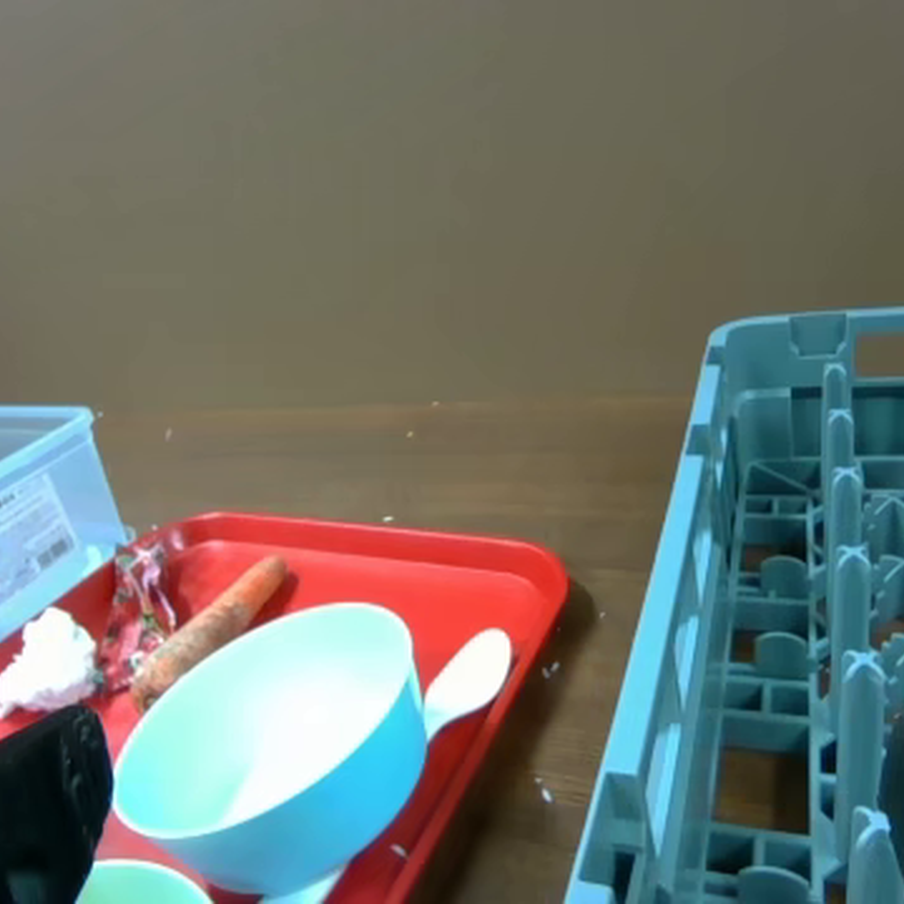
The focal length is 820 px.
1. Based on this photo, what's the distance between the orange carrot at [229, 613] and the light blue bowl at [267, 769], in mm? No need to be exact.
99
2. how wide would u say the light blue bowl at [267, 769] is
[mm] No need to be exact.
107
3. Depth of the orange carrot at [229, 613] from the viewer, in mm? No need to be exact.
416
